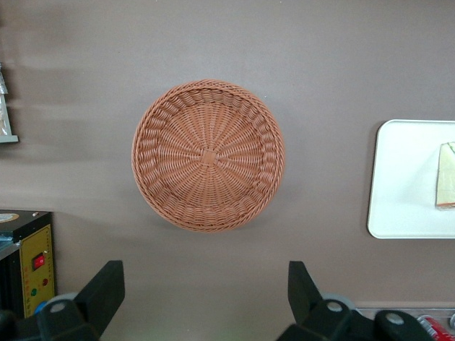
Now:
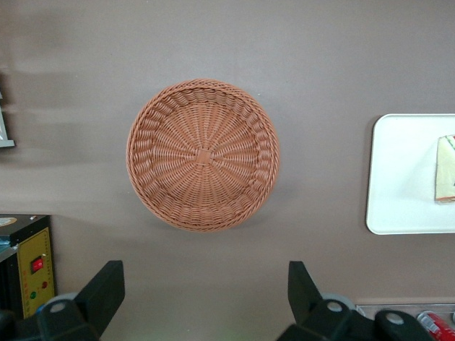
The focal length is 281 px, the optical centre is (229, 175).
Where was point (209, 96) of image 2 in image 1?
[216, 97]
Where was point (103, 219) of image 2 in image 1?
[106, 217]
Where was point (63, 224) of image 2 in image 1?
[66, 221]
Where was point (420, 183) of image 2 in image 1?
[422, 188]
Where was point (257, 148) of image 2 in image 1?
[262, 150]
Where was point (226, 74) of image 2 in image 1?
[233, 76]
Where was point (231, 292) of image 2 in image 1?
[232, 293]
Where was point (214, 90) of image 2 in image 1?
[221, 91]
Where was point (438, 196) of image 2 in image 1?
[438, 201]
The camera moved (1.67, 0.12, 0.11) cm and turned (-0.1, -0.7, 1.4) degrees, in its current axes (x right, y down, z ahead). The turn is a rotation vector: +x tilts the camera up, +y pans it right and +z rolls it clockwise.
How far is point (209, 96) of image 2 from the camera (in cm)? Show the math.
Same point in image 1: (216, 97)
Lens distortion: small
With the camera's turn undone = (216, 97) rotated by (0.1, 0.7, -1.4) degrees = (218, 97)
Disparity in x = 218 - 209 = 9 px, too small to triangulate
Estimated depth ≈ 54.3 cm
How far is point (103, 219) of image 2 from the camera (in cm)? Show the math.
Same point in image 1: (106, 217)
Lens distortion: small
With the camera's turn undone = (106, 217) rotated by (0.1, 0.7, -1.4) degrees = (111, 219)
Disparity in x = 111 - 103 = 8 px, too small to triangulate
Estimated depth ≈ 60.8 cm
